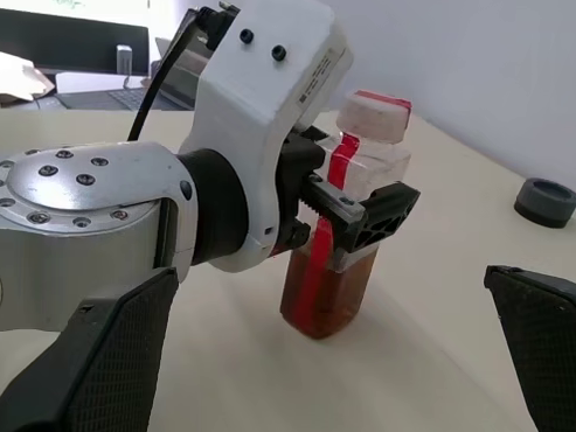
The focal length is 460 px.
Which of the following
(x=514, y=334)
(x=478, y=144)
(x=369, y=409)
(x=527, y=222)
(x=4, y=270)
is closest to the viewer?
(x=514, y=334)

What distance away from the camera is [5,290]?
0.138m

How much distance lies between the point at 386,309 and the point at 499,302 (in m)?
0.246

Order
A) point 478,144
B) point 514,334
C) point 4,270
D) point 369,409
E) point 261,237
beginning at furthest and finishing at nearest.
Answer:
point 478,144 > point 369,409 > point 261,237 > point 4,270 > point 514,334

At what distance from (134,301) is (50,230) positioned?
2.92 inches

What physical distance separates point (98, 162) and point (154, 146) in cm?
2.1

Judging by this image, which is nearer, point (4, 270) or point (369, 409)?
point (4, 270)

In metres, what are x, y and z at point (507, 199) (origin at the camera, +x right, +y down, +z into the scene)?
(0.271, -0.021, 0.570)

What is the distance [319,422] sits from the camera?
245 mm

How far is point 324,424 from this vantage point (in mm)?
244

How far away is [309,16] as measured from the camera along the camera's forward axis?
16.0cm

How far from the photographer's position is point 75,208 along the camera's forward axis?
0.468ft

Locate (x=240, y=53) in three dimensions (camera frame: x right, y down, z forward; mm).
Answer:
(-17, -59, 171)

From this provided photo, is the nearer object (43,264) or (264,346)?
(43,264)

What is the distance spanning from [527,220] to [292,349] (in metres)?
0.369

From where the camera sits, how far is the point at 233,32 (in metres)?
0.173

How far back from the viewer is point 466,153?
69.3 cm

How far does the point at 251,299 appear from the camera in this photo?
32.3cm

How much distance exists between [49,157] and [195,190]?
0.165 ft

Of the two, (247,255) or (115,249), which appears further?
(247,255)

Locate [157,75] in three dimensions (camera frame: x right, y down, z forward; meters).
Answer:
(-0.062, -0.067, 0.223)

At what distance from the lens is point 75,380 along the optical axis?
0.059 meters
